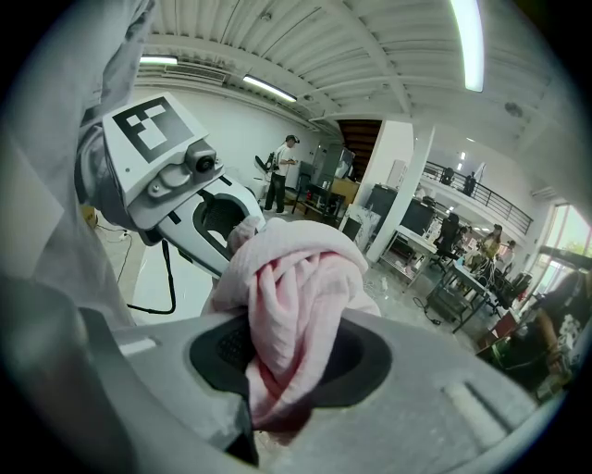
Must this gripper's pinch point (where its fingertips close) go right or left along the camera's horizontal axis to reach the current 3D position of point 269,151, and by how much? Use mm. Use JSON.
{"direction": "left", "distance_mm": 695}

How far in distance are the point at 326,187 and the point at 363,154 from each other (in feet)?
5.752

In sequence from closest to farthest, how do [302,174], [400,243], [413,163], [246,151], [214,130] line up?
1. [413,163]
2. [400,243]
3. [214,130]
4. [246,151]
5. [302,174]

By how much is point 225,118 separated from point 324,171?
2.886 metres

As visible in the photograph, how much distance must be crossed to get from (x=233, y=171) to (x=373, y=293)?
409.0 cm

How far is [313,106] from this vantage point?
276.6 centimetres

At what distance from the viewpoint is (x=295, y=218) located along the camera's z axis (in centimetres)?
319.3

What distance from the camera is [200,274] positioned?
36.65 inches

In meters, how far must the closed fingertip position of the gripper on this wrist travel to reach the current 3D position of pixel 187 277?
1.108

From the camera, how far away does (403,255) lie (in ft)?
6.984

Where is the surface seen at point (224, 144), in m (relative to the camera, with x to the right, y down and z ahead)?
(-1.771, -2.294, 3.024)

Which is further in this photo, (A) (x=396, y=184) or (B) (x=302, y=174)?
(B) (x=302, y=174)

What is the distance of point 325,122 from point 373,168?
208.3 cm

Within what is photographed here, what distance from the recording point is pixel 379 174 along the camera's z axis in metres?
2.687

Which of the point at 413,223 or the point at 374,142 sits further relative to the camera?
the point at 374,142

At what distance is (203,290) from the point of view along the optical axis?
83.1cm

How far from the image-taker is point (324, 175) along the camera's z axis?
340.4cm

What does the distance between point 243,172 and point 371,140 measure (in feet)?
11.453

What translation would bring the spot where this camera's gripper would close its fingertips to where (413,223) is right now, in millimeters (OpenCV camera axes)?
(2086, -233, 1858)

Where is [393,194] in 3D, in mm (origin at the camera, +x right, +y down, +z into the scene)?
(1848, -722, 2203)

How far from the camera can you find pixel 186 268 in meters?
0.918

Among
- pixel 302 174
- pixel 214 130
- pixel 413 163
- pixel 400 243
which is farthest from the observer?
pixel 302 174

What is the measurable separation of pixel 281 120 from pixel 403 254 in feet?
14.949

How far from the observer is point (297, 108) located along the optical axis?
10.358ft

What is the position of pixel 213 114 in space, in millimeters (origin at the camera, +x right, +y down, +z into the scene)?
(-1927, -2886, 2468)

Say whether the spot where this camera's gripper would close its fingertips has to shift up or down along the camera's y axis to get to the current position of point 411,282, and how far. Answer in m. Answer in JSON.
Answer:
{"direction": "down", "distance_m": 0.667}

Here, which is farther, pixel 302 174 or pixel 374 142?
pixel 302 174
